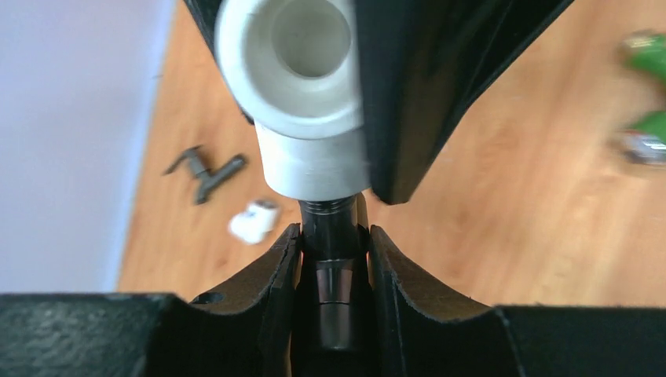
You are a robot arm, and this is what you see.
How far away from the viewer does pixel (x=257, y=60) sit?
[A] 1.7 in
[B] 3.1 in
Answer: B
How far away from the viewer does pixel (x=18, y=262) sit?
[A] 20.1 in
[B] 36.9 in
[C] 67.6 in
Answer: A
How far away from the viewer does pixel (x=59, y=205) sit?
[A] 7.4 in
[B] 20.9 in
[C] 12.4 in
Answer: B
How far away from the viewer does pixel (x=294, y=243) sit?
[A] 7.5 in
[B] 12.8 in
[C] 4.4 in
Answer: C
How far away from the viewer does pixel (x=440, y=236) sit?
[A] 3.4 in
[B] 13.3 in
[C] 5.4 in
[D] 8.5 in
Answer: B
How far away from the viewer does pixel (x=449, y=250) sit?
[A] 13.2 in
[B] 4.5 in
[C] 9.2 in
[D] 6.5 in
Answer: A
